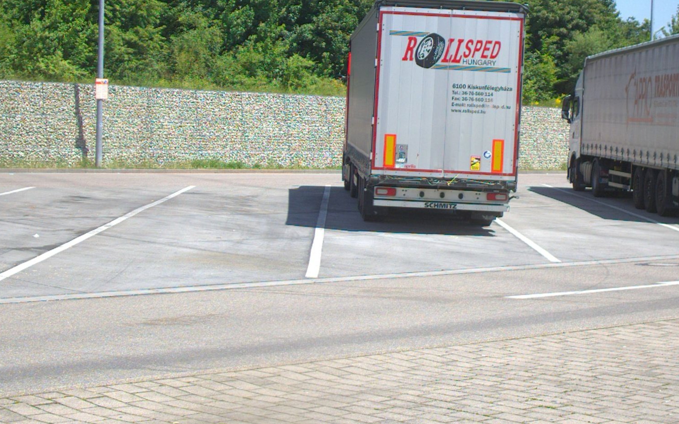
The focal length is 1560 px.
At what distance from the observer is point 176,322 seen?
13870 millimetres

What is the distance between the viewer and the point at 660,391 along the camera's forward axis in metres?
9.37

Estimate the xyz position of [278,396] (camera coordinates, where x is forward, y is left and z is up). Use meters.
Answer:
(8.77, 0.34, -1.03)

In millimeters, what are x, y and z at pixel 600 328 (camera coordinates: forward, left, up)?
(13487, -2259, -1000)

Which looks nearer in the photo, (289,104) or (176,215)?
(176,215)

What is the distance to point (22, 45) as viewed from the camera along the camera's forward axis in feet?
162

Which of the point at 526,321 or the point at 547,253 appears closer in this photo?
the point at 526,321

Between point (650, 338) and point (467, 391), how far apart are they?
2906 mm

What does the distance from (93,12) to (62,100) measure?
14.6 feet

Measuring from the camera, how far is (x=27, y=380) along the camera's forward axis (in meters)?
9.96

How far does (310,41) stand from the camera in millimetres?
59501

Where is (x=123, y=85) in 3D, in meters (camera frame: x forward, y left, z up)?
(48.05, 6.68, 3.88)

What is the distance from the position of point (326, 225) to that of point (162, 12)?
26.8 m

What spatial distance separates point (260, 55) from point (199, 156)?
6.56 metres

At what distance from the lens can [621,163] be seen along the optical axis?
42.6 m

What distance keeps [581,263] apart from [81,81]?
29.7 meters

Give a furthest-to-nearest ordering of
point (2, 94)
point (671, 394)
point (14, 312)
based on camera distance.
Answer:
point (2, 94) > point (14, 312) > point (671, 394)

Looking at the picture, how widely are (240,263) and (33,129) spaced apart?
1092 inches

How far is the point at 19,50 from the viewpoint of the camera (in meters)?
48.9

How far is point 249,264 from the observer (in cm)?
2023

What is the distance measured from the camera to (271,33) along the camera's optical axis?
5726cm

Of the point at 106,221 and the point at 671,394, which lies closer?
the point at 671,394

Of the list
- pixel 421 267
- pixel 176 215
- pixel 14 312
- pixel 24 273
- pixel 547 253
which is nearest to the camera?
pixel 14 312
